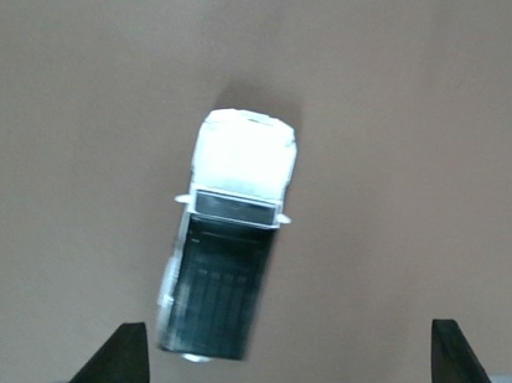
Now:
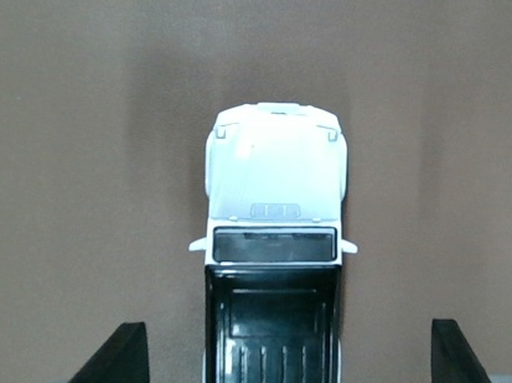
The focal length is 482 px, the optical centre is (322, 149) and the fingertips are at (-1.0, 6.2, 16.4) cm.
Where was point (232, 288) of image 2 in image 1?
[202, 230]
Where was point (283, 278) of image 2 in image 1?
[237, 230]
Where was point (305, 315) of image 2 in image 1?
[246, 256]
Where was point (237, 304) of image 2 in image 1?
[203, 241]
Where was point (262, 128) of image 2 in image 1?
[240, 128]
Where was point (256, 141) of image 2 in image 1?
[235, 136]
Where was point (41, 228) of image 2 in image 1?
[61, 165]
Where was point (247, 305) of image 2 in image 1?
[209, 243]
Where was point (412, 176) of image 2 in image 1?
[337, 179]
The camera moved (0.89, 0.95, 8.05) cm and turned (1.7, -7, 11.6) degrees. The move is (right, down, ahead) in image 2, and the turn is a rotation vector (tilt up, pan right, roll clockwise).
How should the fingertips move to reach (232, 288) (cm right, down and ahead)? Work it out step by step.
Same point in image 1: (202, 230)
Lens distortion: small
Without the rotation = (202, 230) rotated by (-1.7, 7, -11.6) degrees = (282, 259)
Disparity in x = 282 - 232 = 50 px
Pixels from centre = 282 - 322 = -40 px
Depth = (focal length * move right - pixels from centre * move ahead) / disparity = (482 * 0.89 - (-40) * 8.05) / 50 = (428.98 - (-322)) / 50 = 750.98 / 50 = 15.0 cm
Right of the camera = (x - centre x) * depth / focal length = (232 - 322) * 15.0 / 482 = -2.8 cm
Down from the camera = (y - centre y) * depth / focal length = (288 - 149) * 15.0 / 482 = 4.3 cm
From the fingertips = (right, down, depth) - fingertips = (-2.8, 4.3, 15.0) - (-1.0, 6.2, 16.4) = (-1.8, -1.9, -1.4) cm
Between the fingers? no
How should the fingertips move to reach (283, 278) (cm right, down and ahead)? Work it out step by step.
Same point in image 1: (237, 230)
Lens distortion: small
Without the rotation = (237, 230) rotated by (-1.7, 7, -11.6) degrees = (315, 253)
Disparity in x = 315 - 283 = 32 px
Pixels from centre = 315 - 322 = -7 px
Depth = (focal length * move right - pixels from centre * move ahead) / disparity = (482 * 0.89 - (-7) * 8.05) / 32 = (428.98 - (-56.35)) / 32 = 485.33 / 32 = 15.2 cm
Right of the camera = (x - centre x) * depth / focal length = (283 - 322) * 15.2 / 482 = -1.2 cm
Down from the camera = (y - centre y) * depth / focal length = (278 - 149) * 15.2 / 482 = 4.1 cm
From the fingertips = (right, down, depth) - fingertips = (-1.2, 4.1, 15.2) - (-1.0, 6.2, 16.4) = (-0.2, -2.1, -1.2) cm
Between the fingers? no
